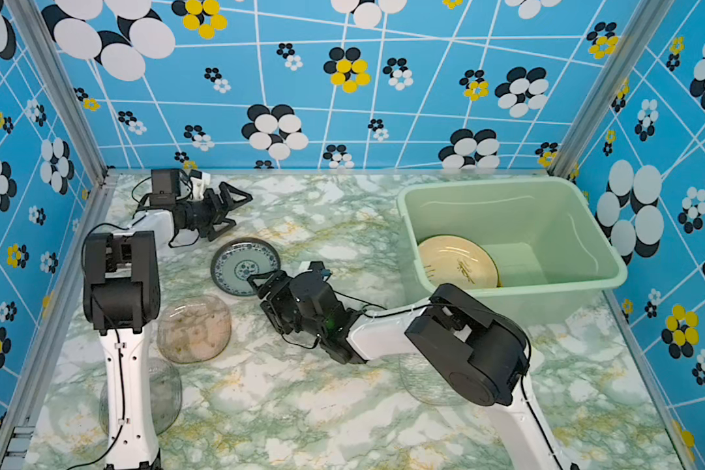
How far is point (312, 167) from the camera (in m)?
1.274
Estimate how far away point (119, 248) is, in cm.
69.6
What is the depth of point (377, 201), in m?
1.175
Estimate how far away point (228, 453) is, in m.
0.815
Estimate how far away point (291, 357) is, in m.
0.919
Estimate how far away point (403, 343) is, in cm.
64.5
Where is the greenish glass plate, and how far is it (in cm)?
(165, 391), 87.9 cm
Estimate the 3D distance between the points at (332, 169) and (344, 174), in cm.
4.6
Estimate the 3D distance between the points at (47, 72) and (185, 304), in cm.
56.5
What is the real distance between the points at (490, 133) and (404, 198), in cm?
41.4
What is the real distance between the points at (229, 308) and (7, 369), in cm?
42.4
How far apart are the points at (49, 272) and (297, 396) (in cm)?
60.6
